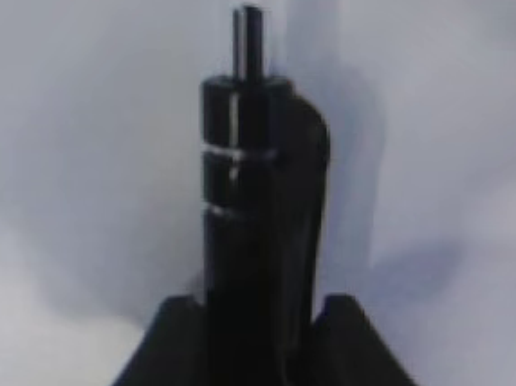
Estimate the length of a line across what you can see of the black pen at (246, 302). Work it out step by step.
Actual size: about 1.4 cm
Opposite edges: (202, 302), (310, 303)
Size in the image = sqrt((310 - 202)^2 + (303 - 302)^2) = 108 px
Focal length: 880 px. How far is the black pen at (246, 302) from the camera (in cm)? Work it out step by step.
Depth = focal length * actual size / size in the image = 880 * 1.4 / 108 = 11.4 cm
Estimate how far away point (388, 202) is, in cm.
12.9
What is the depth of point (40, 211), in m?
0.127
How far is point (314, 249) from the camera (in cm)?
11.5
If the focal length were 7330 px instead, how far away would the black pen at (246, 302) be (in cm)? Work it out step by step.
Depth = focal length * actual size / size in the image = 7330 * 1.4 / 108 = 95.0 cm
